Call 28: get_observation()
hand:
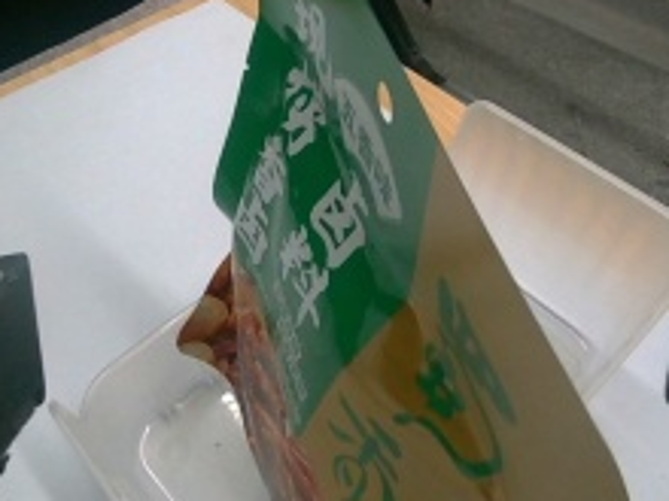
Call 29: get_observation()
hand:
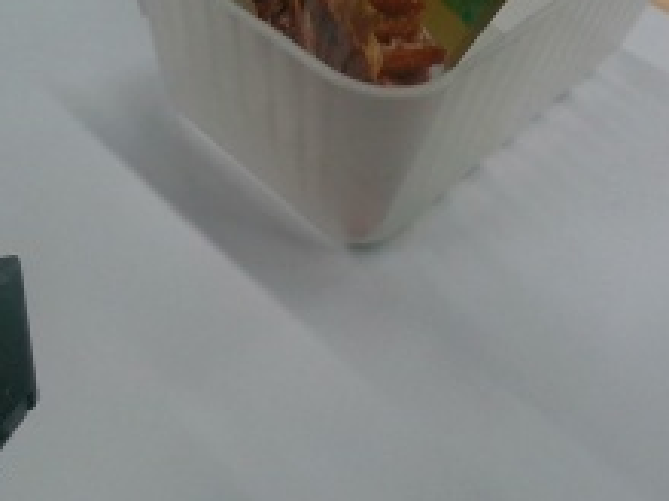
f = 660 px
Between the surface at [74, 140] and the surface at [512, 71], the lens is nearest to the surface at [512, 71].
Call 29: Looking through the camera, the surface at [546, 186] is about 30 centimetres away.
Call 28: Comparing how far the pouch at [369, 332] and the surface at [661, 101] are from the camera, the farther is the surface at [661, 101].
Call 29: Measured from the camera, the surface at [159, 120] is 30 centimetres away.
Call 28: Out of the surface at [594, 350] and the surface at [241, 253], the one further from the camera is the surface at [594, 350].
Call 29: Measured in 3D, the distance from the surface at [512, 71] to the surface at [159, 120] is 16 centimetres.
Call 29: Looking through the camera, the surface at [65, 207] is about 27 centimetres away.
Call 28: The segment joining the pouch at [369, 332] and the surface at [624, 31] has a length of 169 centimetres.
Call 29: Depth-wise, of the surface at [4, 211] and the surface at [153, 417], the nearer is the surface at [153, 417].
